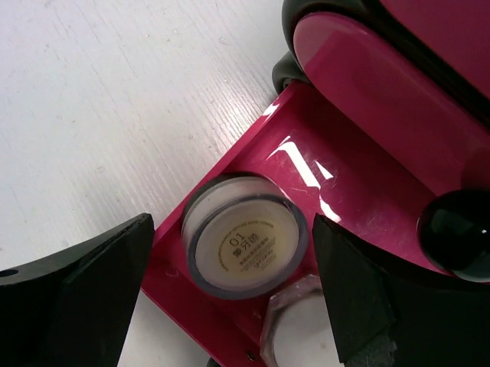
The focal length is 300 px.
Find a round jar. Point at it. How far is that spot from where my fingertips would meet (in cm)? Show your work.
Where the fingertips would meet: at (232, 221), depth ≈ 14.9 cm
Round jar: at (246, 237), depth ≈ 13.9 cm
Forward = object depth - fingertip depth = 13.9 - 14.9 = -1.0 cm
Right of the fingertips ≈ 0.7 cm
Down from the fingertips ≈ 0.6 cm
Total distance = √(forward² + right² + down²) = √((-1.0)² + 0.7² + 0.6²) = 1.4 cm
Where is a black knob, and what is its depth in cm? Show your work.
Pixel: (453, 225)
Opposite edges: (453, 192), (453, 272)
Span in pixels = 272 - 192 = 80 px
Real span ≈ 2.4 cm
Depth = focal length × real span / span in pixels = 300 × 2.4 / 80 = 9.0 cm
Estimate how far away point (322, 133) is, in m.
0.180
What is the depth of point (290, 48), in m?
0.111
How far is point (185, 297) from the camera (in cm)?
16.8
